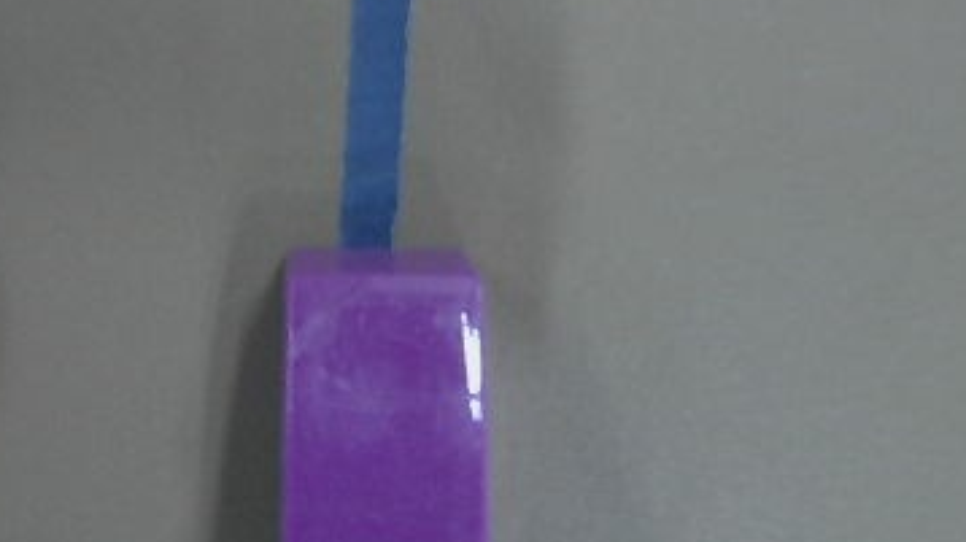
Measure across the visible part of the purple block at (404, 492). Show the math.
Physical span ~ 3.0 cm
Opposite edges: (284, 492), (487, 492)
Apparent span = 487 - 284 = 203 px
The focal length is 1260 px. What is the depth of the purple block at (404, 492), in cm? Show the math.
Distance = focal length * physical span / apparent span = 1260 * 3.0 / 203 = 18.6 cm
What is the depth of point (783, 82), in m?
0.220
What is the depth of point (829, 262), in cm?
22.4
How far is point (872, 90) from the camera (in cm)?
22.1
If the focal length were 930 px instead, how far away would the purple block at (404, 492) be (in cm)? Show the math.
Distance = focal length * physical span / apparent span = 930 * 3.0 / 203 = 13.7 cm
